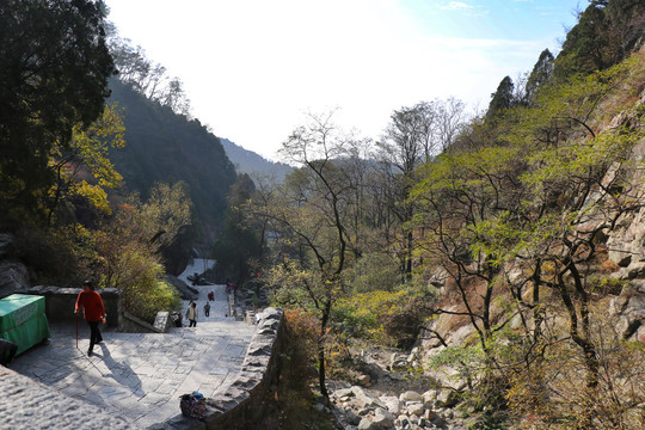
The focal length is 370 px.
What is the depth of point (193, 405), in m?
3.928
